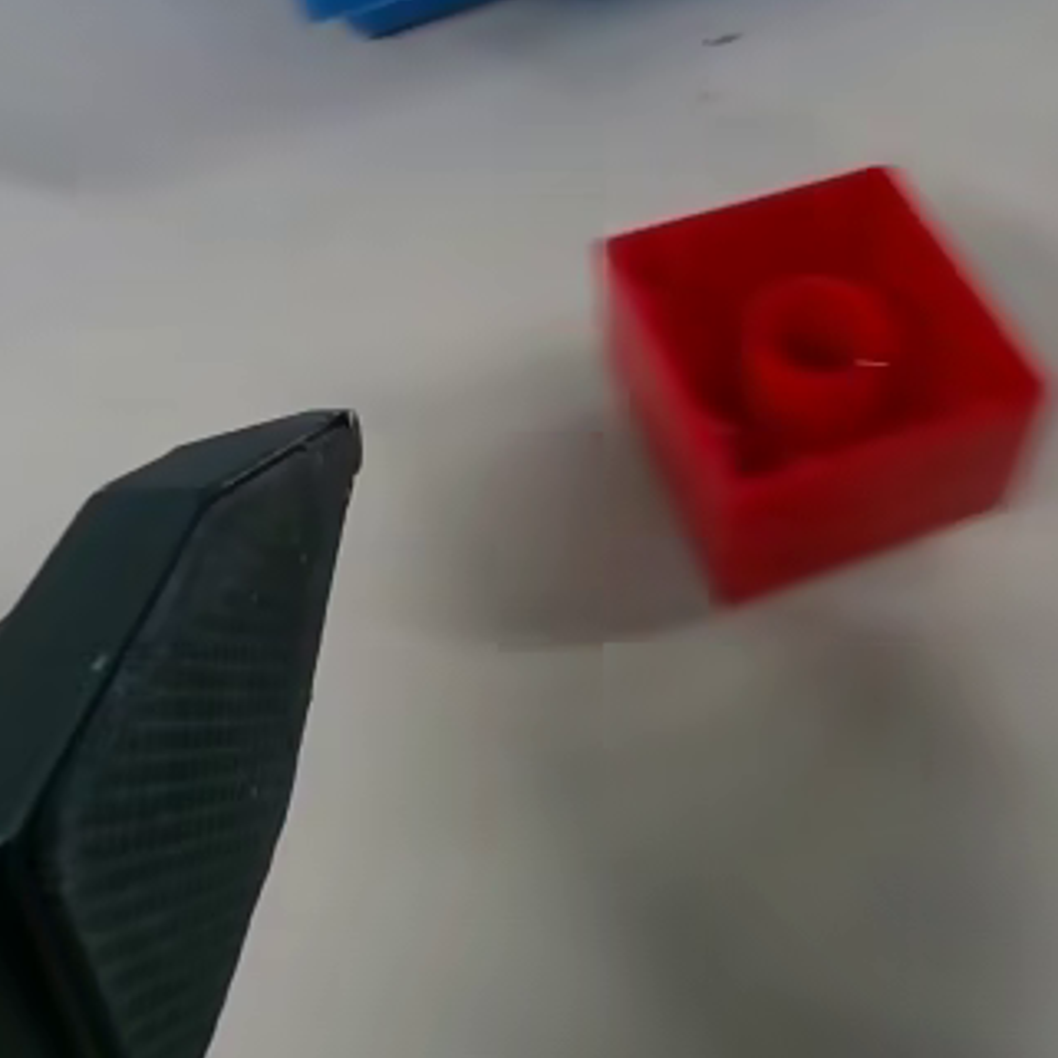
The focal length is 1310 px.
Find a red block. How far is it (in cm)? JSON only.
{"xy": [835, 403], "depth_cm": 12.4}
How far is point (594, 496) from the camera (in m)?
0.13
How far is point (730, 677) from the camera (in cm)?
12.2
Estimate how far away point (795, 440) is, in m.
0.13
